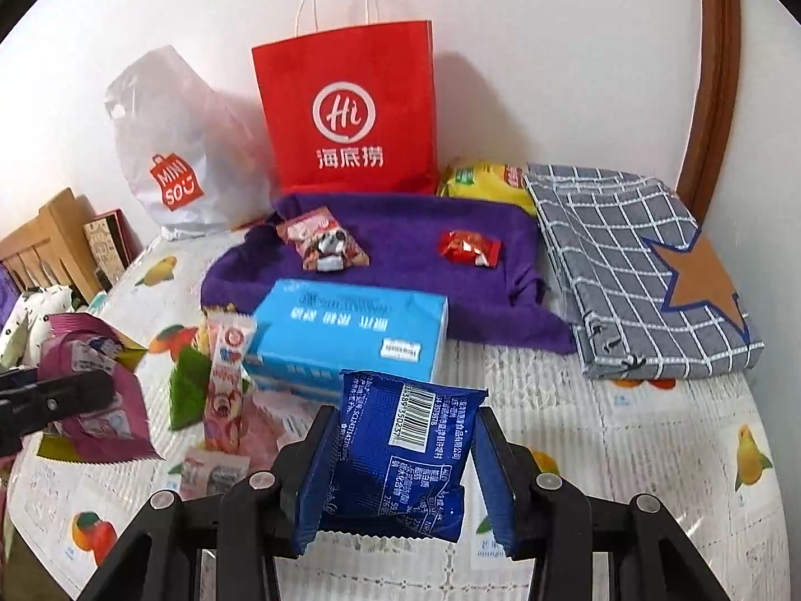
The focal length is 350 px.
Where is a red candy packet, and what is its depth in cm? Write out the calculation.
Location: (469, 249)
Edge pixels: (438, 243), (501, 252)
Size in pixels = √((501 − 438)² + (252 − 243)²) = 64 px
True size ≈ 7.2 cm
Depth = focal length × true size ÷ size in pixels = 350 × 7.2 ÷ 64 = 39.4 cm
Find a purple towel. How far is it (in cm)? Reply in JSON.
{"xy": [399, 249], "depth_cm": 40.7}
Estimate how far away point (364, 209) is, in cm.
45.4
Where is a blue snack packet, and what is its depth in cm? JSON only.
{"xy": [404, 451], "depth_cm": 10.2}
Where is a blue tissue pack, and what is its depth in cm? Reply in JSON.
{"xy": [348, 333], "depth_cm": 24.4}
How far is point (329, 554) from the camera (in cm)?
18.7
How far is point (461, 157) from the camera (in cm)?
50.6
